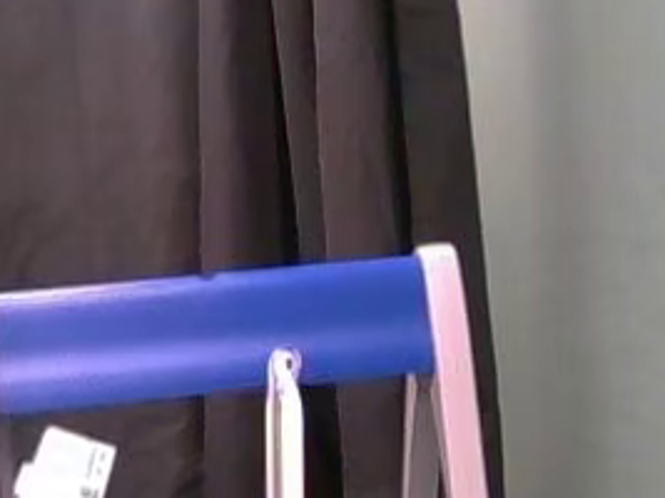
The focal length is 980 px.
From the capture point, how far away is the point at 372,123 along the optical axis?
918 mm

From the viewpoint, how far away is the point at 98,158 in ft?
3.92

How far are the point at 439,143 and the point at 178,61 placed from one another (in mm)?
367

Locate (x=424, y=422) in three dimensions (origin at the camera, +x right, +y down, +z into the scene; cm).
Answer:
(5.9, 11.4, 64.6)

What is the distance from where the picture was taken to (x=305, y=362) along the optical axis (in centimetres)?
57.2

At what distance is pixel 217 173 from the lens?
1092mm

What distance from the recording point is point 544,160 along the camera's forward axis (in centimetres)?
126.3

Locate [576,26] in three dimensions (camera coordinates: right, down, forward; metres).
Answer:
(0.273, -0.251, 1.172)

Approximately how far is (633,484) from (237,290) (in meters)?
0.75

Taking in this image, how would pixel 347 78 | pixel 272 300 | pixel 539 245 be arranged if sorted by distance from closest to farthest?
pixel 272 300, pixel 347 78, pixel 539 245

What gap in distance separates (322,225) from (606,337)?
382 millimetres

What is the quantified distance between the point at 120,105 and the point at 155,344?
0.68m

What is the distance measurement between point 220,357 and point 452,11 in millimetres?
502

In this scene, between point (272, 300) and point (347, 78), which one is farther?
point (347, 78)

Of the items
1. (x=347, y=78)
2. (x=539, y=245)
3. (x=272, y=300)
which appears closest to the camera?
(x=272, y=300)

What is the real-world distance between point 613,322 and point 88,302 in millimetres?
761

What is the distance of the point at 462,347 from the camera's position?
59.2 centimetres

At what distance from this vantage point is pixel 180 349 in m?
0.56

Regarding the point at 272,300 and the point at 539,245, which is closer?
the point at 272,300

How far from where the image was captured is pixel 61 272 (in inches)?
47.57

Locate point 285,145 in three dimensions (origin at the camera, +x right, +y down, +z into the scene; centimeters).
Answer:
(-5.5, -11.4, 110.5)

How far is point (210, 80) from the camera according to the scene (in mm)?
1091
